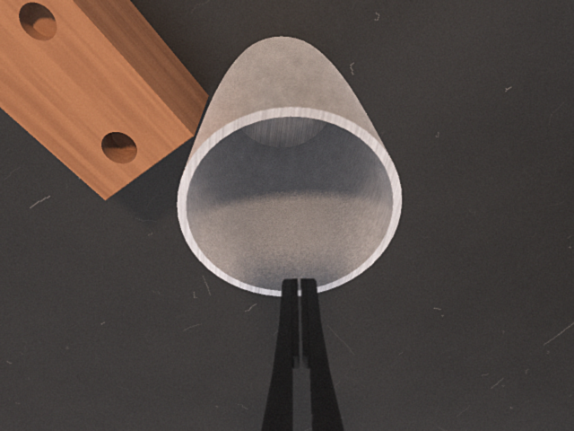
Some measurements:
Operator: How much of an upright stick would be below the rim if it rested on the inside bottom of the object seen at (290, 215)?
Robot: 11.9 cm
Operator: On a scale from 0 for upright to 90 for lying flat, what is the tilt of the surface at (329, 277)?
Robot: 0°
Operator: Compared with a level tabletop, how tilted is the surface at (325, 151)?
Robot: 86°
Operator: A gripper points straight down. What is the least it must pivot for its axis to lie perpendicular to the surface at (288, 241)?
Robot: 90°
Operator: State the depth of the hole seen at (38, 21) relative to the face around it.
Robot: 0.8 cm
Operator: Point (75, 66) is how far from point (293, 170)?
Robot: 11.6 cm
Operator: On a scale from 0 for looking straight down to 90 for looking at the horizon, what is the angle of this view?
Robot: 34°
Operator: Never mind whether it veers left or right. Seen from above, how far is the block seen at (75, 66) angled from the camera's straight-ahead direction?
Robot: 32°
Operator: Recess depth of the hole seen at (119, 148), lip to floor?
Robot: 1.5 cm
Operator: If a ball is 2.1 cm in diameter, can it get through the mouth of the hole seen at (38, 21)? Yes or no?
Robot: no
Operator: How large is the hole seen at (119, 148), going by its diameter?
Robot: 1.6 cm
